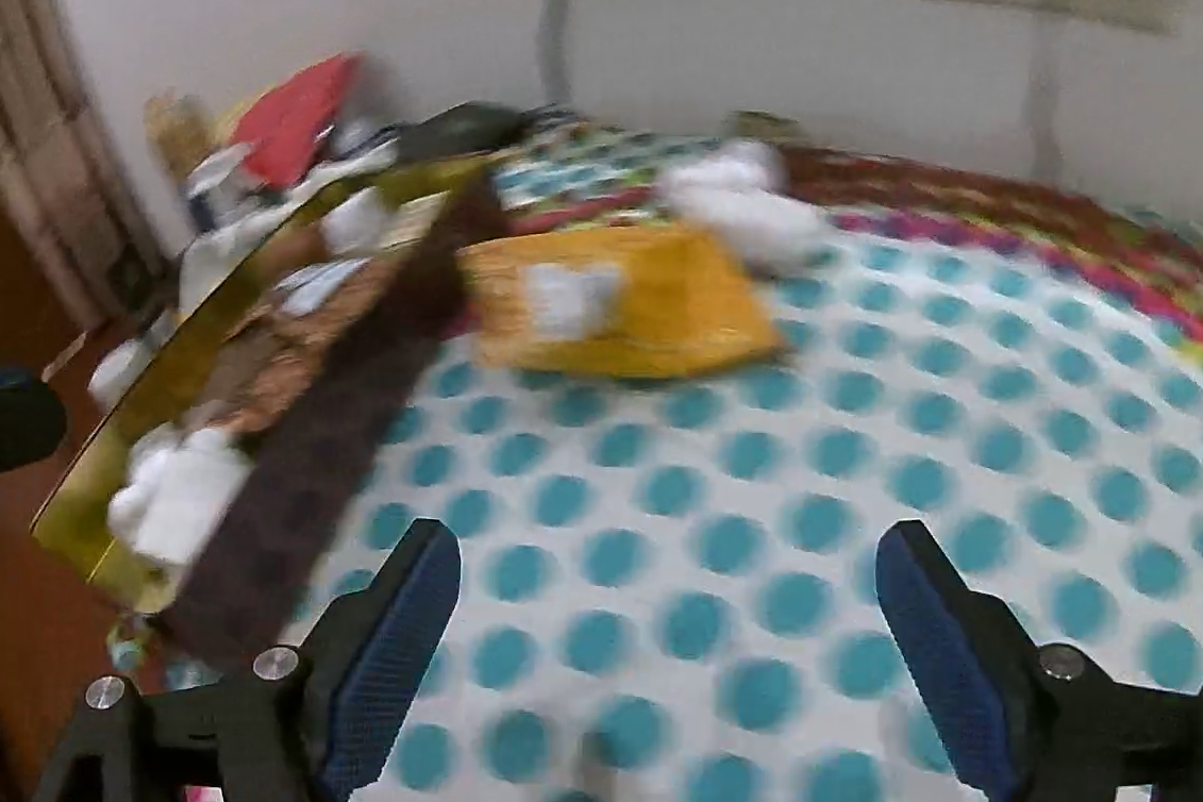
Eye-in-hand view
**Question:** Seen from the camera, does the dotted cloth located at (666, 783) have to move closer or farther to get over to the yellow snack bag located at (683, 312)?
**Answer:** Farther.

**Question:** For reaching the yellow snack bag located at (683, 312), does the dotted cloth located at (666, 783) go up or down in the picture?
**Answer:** Up.

